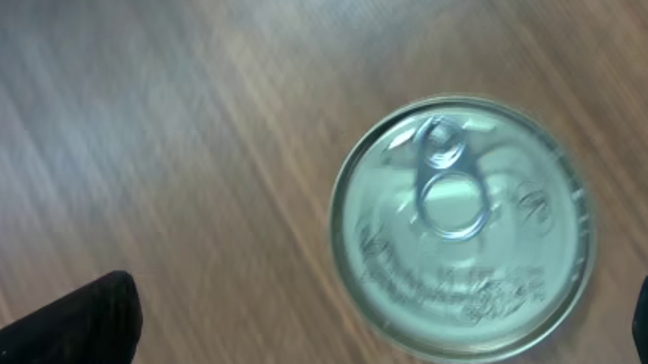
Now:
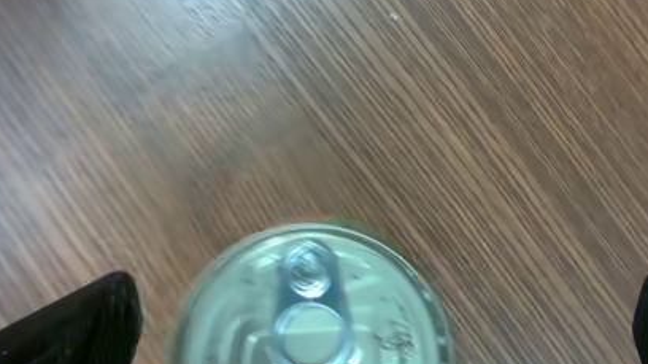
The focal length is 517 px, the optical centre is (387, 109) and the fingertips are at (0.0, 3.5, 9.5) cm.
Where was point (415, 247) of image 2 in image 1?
[576, 119]
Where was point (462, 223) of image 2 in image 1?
[627, 100]
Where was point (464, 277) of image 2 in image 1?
[626, 153]
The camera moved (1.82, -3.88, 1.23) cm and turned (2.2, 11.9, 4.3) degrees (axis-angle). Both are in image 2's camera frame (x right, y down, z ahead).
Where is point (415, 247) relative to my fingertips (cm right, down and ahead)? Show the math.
Match in image 1: (576, 119)
Lens distortion: small
With the camera's turn undone = (576, 119) rotated by (-2.2, -11.9, -4.3) degrees = (462, 128)
Shift in y = 128 - 247 = -119 px
Pixels from centre = 128 - 109 = 19 px
Depth = (focal length × move down - pixels from centre × move ahead) / shift = (517 × (-3.88) - 19 × 1.23) / (-119) = (-2005.96 - 23.37) / (-119) = -2029.33 / (-119) = 17.1 cm
Right of the camera = (x - centre x) × depth / focal length = (415 - 387) × 17.1 / 517 = 0.9 cm
Down from the camera = (y - centre y) × depth / focal length = (247 - 109) × 17.1 / 517 = 4.6 cm
Offset = (right, down, depth) - fingertips = (0.9, 4.6, 17.1) - (0.0, 3.5, 9.5) = (0.9, 1.1, 7.6) cm
Is that point where the fingertips would close? no
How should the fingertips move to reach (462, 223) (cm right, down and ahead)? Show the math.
Match in image 1: (627, 100)
Lens distortion: small
With the camera's turn undone = (627, 100) rotated by (-2.2, -11.9, -4.3) degrees = (506, 107)
Shift in y = 107 - 223 = -116 px
Pixels from centre = 107 - 109 = -2 px
Depth = (focal length × move down - pixels from centre × move ahead) / shift = (517 × (-3.88) - (-2) × 1.23) / (-116) = (-2005.96 - (-2.46)) / (-116) = -2003.5 / (-116) = 17.3 cm
Right of the camera = (x - centre x) × depth / focal length = (462 - 387) × 17.3 / 517 = 2.5 cm
Down from the camera = (y - centre y) × depth / focal length = (223 - 109) × 17.3 / 517 = 3.8 cm
Offset = (right, down, depth) - fingertips = (2.5, 3.8, 17.3) - (0.0, 3.5, 9.5) = (2.5, 0.3, 7.8) cm
Is that point where the fingertips would close? no
